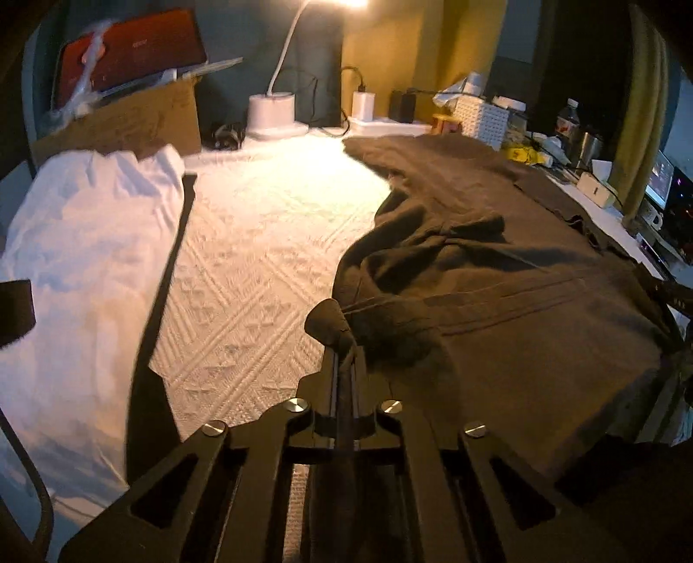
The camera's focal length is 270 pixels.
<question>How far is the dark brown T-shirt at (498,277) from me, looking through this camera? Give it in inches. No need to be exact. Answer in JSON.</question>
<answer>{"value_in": 8}</answer>
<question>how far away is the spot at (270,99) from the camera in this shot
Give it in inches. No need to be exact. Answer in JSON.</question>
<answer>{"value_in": 14}</answer>
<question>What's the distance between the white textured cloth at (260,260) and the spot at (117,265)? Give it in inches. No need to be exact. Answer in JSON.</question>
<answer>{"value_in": 4}</answer>
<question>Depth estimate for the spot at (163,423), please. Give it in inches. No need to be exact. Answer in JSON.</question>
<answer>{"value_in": 4}</answer>
